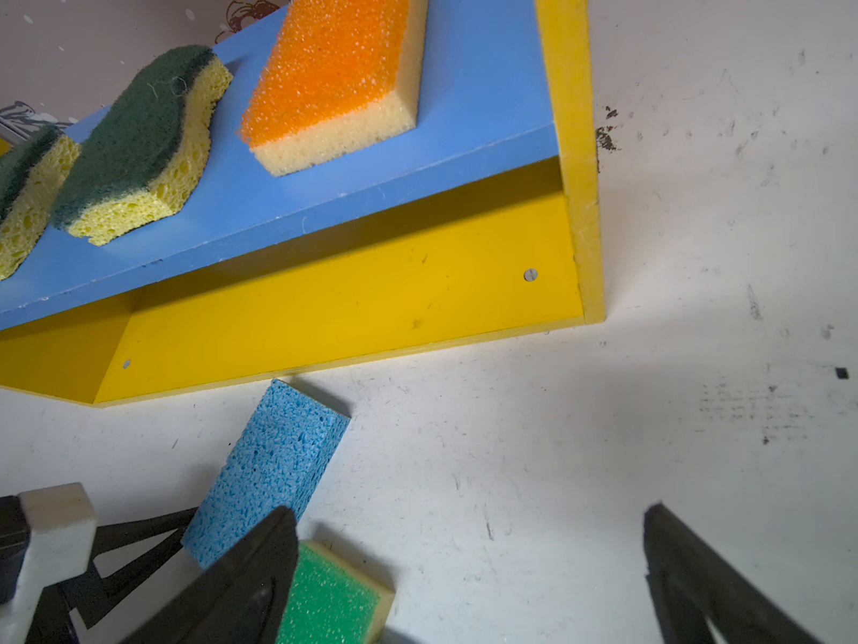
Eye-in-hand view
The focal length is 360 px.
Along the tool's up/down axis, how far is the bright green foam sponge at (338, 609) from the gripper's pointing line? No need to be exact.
down: 5 in

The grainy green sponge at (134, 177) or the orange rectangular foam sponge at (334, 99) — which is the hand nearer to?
the orange rectangular foam sponge

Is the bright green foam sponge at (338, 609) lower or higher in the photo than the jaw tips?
lower

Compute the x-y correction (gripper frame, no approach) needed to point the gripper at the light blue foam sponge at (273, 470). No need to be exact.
left: 5 in, down: 5 in

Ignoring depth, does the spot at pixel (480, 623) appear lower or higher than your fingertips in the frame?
lower

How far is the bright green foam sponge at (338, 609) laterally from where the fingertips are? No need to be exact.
left: 3 in

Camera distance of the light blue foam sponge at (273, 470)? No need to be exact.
10 in

